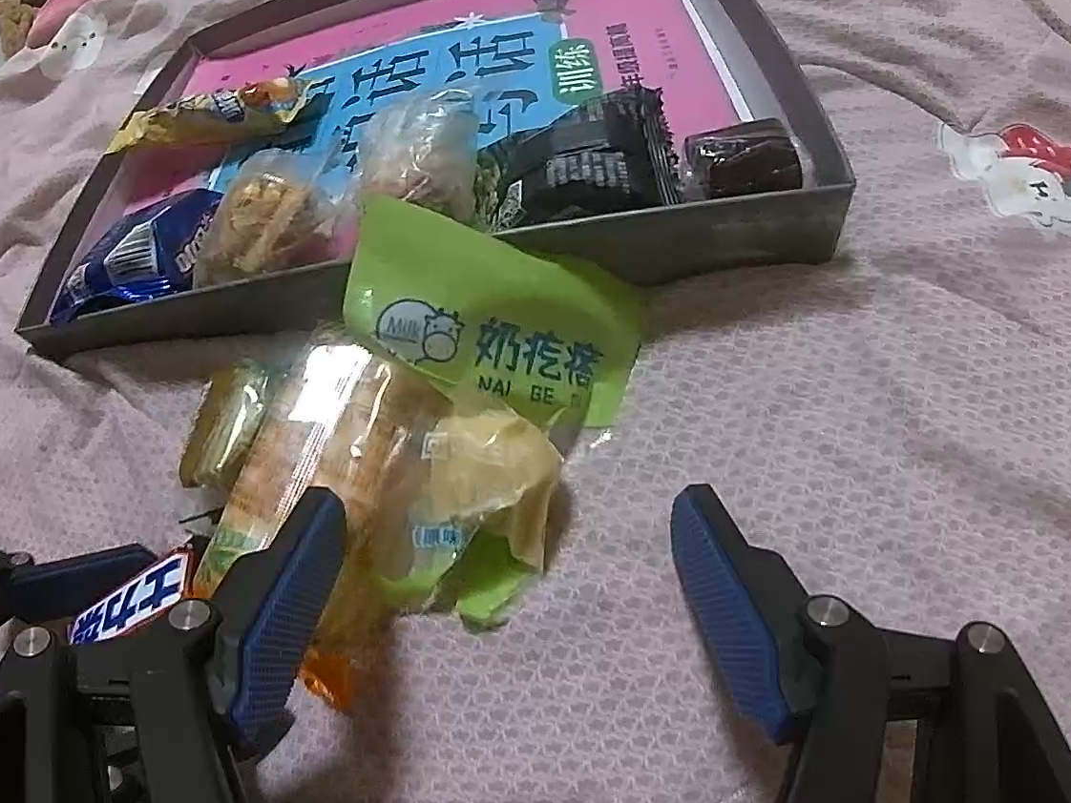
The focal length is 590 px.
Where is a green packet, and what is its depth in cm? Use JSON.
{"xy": [548, 335], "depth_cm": 14.1}
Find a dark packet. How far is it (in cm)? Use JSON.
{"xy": [606, 158], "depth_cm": 14.5}
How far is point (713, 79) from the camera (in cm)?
19.8
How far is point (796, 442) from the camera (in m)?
0.12
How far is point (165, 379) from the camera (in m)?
0.18
